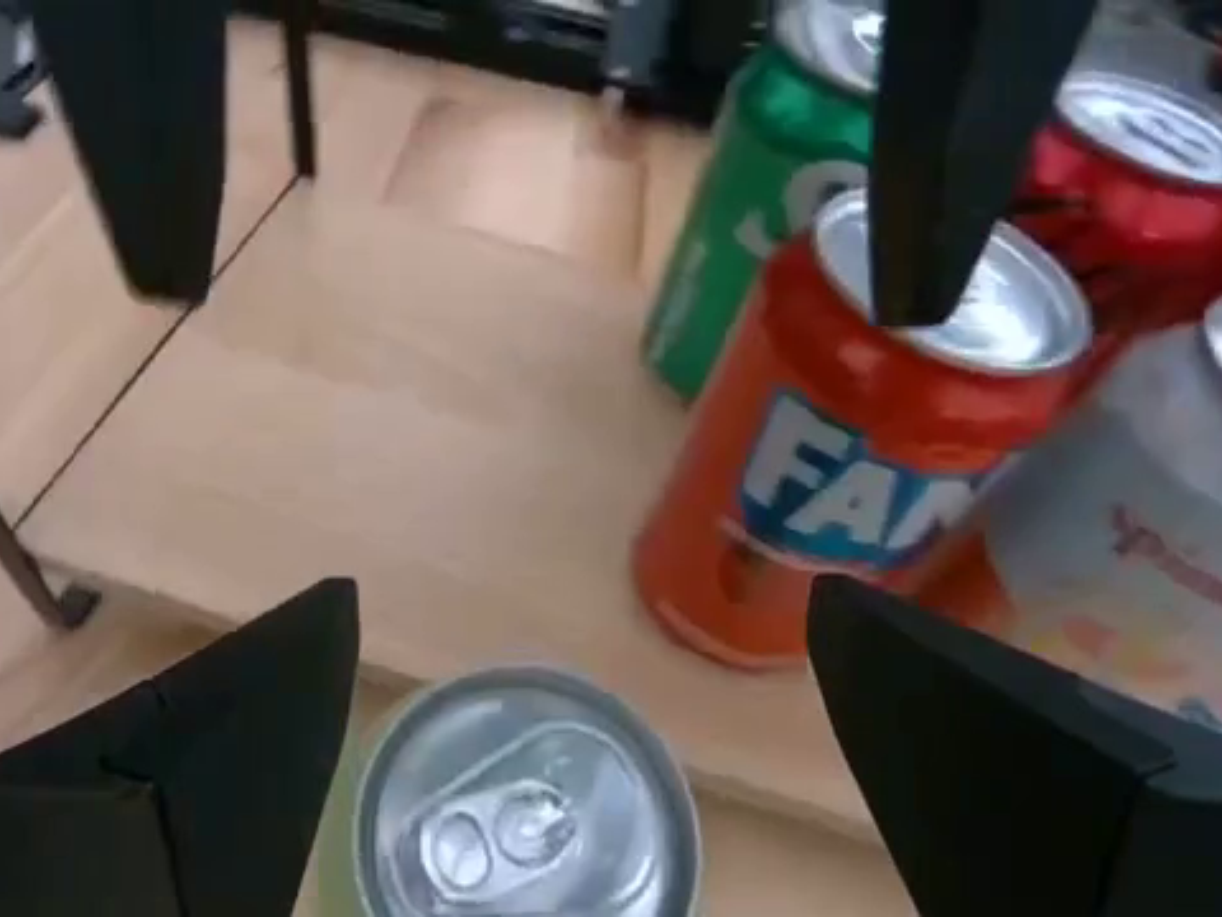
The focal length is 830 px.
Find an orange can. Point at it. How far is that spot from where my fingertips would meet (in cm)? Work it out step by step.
Where the fingertips would meet: at (594, 603), depth ≈ 10.9 cm
Orange can: at (859, 421), depth ≈ 15.5 cm
Ahead = object depth - fingertip depth = 15.5 - 10.9 = 4.6 cm
Right of the fingertips ≈ 5.4 cm
Down from the fingertips ≈ -2.6 cm
Total distance = sqrt(ahead^2 + right^2 + down^2) = sqrt(4.6^2 + 5.4^2 + (-2.6)^2) = 7.6 cm
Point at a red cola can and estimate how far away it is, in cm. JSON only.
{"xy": [1146, 174], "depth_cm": 20.1}
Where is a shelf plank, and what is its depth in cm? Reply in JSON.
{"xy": [395, 424], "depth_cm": 26.5}
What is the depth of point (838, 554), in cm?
17.9
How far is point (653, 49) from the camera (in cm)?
51.1
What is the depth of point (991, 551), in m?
0.20
